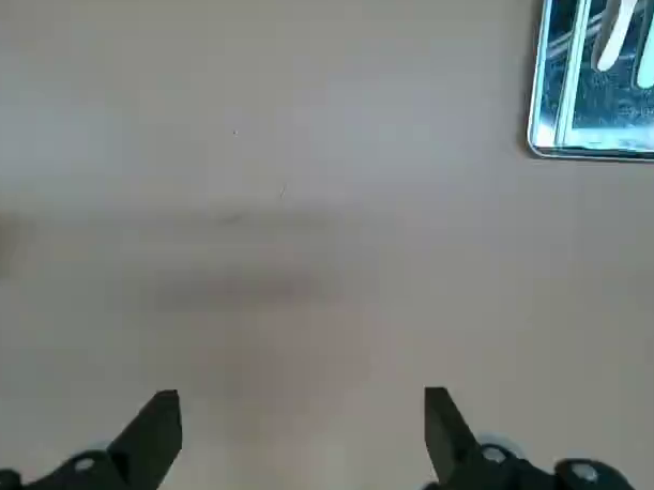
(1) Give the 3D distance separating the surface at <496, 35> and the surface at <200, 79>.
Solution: Around 14.7 inches.
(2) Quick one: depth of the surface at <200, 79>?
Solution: 20.7 inches.
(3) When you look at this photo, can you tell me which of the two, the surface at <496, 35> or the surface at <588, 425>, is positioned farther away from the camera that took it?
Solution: The surface at <588, 425> sits farther back.
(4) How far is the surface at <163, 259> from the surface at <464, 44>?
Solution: The distance is about 19.0 inches.
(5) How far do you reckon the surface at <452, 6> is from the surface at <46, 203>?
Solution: About 23.1 inches apart.
